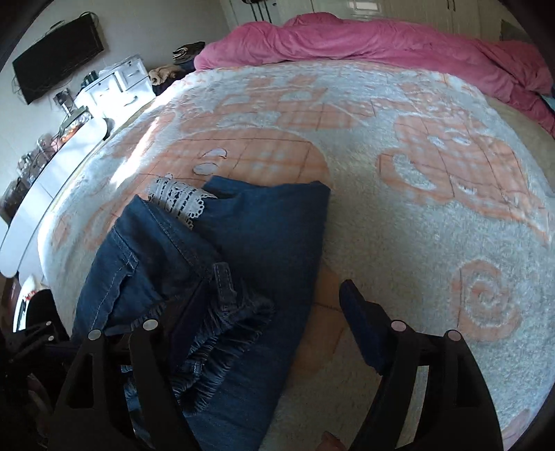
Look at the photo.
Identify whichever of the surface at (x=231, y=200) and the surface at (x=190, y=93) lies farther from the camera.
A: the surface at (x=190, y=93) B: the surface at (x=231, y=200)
A: the surface at (x=190, y=93)
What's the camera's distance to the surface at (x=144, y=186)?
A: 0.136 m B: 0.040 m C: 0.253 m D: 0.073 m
C: 0.253 m
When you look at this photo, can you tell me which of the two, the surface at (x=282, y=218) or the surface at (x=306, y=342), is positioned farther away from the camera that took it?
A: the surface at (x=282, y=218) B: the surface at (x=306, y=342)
A: the surface at (x=282, y=218)
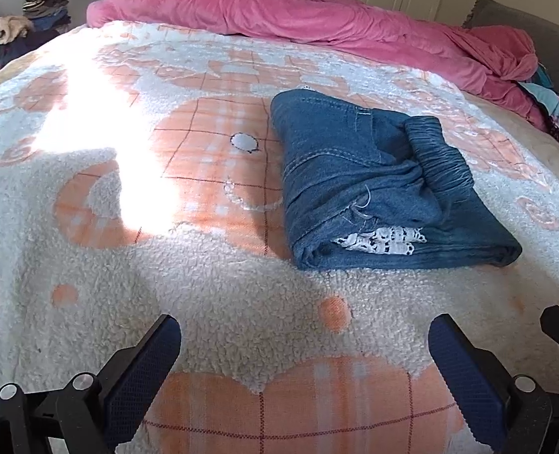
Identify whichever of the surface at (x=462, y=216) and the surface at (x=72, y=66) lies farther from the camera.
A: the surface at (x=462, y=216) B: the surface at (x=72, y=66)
B: the surface at (x=72, y=66)
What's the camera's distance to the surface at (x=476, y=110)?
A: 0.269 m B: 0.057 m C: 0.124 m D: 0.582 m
D: 0.582 m
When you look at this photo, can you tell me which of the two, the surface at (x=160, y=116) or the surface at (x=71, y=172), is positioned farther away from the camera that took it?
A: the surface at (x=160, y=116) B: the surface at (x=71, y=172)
A: the surface at (x=160, y=116)
